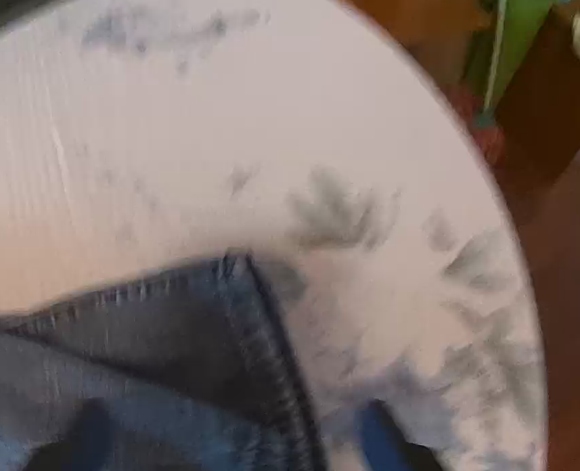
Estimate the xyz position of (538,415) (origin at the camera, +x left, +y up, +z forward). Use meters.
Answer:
(-0.147, -0.095, 0.192)

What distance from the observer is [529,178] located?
1.220m

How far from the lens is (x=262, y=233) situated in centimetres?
24.4

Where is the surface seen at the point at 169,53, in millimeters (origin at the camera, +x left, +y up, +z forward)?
(100, 165, 335)

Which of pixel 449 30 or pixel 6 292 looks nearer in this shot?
pixel 6 292

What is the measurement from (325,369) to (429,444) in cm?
7.0

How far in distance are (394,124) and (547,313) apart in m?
1.015

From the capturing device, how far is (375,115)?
0.963ft

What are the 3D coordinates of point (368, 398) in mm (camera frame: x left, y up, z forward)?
(-42, -82, 199)

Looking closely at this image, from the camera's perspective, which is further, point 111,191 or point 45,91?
point 45,91

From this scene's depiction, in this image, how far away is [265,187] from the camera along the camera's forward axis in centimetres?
26.0

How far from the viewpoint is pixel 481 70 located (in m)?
1.086

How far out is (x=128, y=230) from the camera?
0.246m

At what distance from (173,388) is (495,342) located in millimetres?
178

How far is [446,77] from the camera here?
1.137 m

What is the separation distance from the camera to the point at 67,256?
0.237m

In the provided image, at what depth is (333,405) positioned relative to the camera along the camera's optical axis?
19.7 centimetres

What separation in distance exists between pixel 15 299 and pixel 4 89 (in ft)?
0.808

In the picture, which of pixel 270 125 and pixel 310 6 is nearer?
pixel 270 125

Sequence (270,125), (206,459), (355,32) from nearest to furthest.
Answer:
(206,459)
(270,125)
(355,32)

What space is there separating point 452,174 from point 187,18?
0.285 m

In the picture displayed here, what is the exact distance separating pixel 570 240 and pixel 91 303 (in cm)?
136.7

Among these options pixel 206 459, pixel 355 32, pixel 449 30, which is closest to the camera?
pixel 206 459
